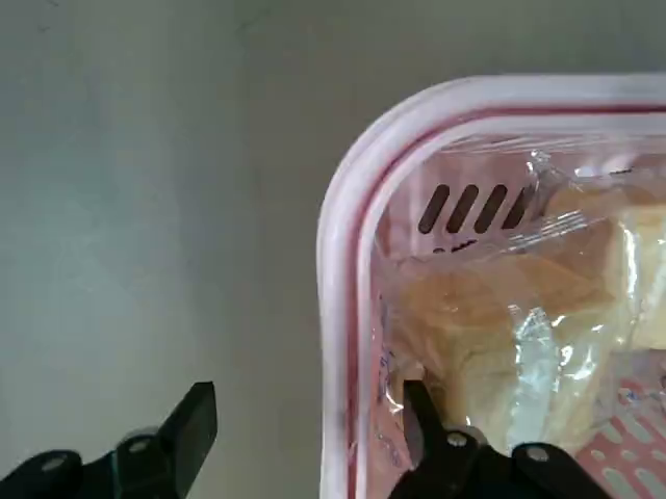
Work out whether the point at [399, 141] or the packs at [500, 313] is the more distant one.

I think the packs at [500, 313].

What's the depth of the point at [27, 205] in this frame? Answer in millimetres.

That's 258 millimetres.

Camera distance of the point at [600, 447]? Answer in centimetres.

21.4 centimetres or so.

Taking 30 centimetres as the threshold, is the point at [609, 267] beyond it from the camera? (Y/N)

N

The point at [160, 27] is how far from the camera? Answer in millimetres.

Somewhere near 229 millimetres.

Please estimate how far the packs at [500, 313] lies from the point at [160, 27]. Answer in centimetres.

I'd say 23.5 centimetres.

